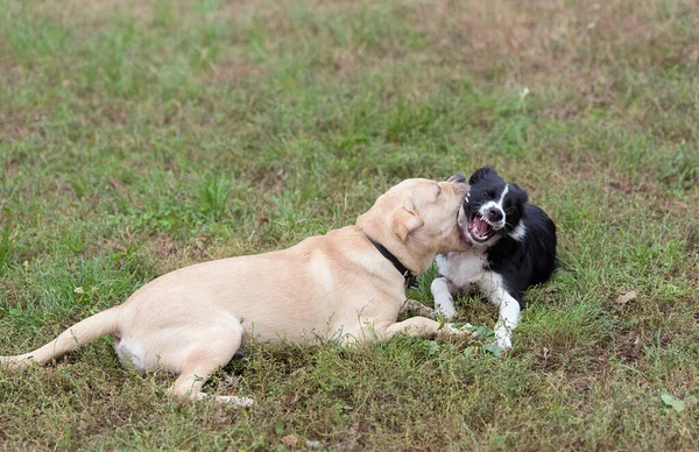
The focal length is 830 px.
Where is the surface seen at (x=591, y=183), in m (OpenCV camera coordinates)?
(2.02, -0.35, 6.93)

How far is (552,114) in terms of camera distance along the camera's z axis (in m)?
8.19

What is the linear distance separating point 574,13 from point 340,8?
2.83m

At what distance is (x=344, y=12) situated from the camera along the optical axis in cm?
1025

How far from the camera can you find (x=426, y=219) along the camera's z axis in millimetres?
5145

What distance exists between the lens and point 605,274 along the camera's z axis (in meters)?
5.64

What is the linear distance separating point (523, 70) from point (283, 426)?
570 centimetres

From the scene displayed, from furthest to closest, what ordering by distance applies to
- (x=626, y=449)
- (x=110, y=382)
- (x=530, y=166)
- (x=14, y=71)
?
(x=14, y=71), (x=530, y=166), (x=110, y=382), (x=626, y=449)

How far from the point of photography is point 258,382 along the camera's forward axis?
4.74m

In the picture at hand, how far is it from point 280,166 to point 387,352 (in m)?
3.11

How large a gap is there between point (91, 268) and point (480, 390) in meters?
2.95

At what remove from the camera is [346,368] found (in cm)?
467

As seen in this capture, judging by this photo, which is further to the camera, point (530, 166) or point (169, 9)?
point (169, 9)

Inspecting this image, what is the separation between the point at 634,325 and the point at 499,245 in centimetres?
100

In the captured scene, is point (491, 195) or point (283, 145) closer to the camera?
point (491, 195)

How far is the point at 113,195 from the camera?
7.27 meters

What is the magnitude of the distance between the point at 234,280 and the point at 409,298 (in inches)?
53.2

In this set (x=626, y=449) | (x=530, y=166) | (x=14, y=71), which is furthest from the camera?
(x=14, y=71)

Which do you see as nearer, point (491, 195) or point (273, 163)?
point (491, 195)

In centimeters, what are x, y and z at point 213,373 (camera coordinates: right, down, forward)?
(-76, 83, 468)

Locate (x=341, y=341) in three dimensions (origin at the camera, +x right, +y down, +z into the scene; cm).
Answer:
(-5, 69, 495)

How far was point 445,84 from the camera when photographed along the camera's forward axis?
860cm

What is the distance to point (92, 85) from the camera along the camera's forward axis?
8984 mm
